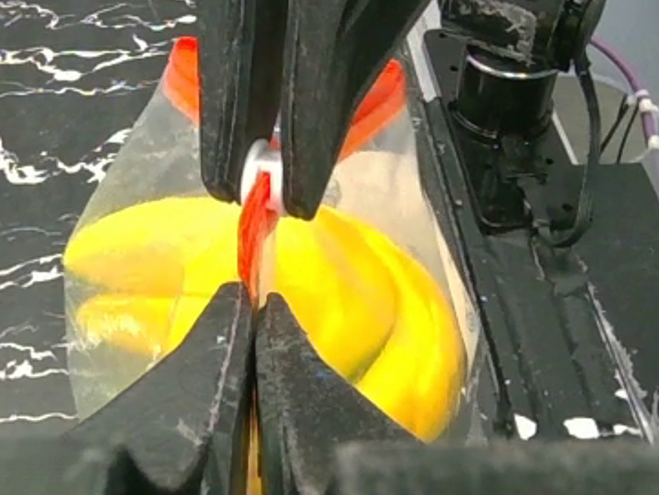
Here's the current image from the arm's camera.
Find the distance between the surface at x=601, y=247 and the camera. about 0.49 metres
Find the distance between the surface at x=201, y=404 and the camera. about 0.09 metres
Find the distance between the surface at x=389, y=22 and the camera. about 0.17 metres
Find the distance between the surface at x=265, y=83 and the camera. about 0.16 metres
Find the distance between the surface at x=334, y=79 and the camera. about 0.15 metres
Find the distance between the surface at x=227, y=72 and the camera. about 0.15 metres
